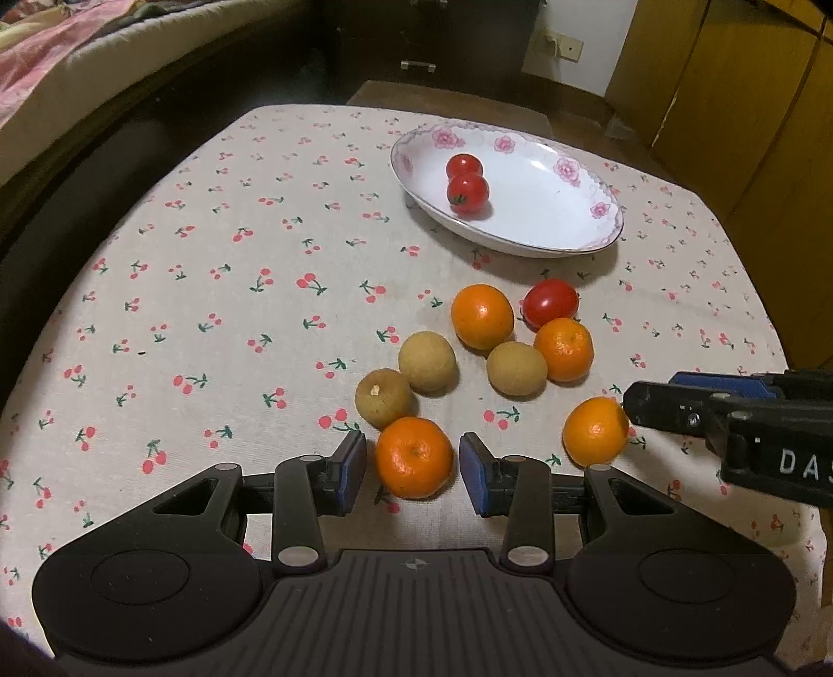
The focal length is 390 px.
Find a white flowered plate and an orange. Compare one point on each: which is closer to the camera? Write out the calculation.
White flowered plate: at (547, 208), depth ≈ 30.0 cm
Orange: at (415, 456), depth ≈ 15.3 cm
Comparison: 15.3 < 30.0
Closer: orange
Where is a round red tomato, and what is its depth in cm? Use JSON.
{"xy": [551, 299], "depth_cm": 21.5}
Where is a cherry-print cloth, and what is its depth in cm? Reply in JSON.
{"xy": [224, 327], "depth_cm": 19.9}
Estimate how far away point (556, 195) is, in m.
0.312
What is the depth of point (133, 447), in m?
0.152
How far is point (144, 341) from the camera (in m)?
0.184
